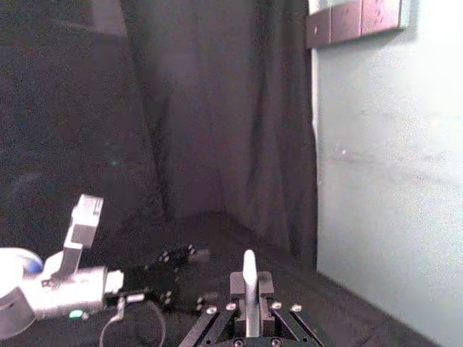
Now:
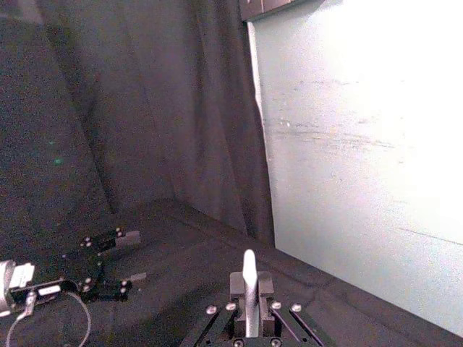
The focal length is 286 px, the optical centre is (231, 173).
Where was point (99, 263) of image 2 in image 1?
[177, 278]
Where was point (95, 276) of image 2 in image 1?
[174, 290]
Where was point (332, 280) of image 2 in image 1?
[388, 317]
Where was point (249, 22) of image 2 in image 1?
[314, 51]
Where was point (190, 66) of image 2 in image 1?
[253, 89]
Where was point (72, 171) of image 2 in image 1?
[138, 178]
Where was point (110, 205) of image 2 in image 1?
[166, 212]
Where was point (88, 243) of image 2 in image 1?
[166, 258]
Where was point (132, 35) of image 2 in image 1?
[204, 58]
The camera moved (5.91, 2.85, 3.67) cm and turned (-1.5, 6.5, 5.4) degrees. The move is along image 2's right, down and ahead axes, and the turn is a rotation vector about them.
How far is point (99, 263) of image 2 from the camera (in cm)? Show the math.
Same point in image 1: (177, 278)
Lens distortion: small
Without the rotation = (177, 278) rotated by (1.5, -6.5, -5.4) degrees = (153, 278)
Disparity in x = 153 - 99 = 54 px
Pixels from centre = 153 - 231 = -78 px
Depth = (focal length * move right - pixels from centre * move ahead) / disparity = (286 * 5.91 - (-78) * 3.67) / 54 = (1690.26 - (-286.26)) / 54 = 1976.52 / 54 = 36.6 cm
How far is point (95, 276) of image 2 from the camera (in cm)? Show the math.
Same point in image 1: (174, 290)
Lens distortion: small
Without the rotation = (174, 290) rotated by (1.5, -6.5, -5.4) degrees = (151, 291)
Disparity in x = 151 - 95 = 56 px
Pixels from centre = 151 - 231 = -80 px
Depth = (focal length * move right - pixels from centre * move ahead) / disparity = (286 * 5.91 - (-80) * 3.67) / 56 = (1690.26 - (-293.6)) / 56 = 1983.86 / 56 = 35.4 cm
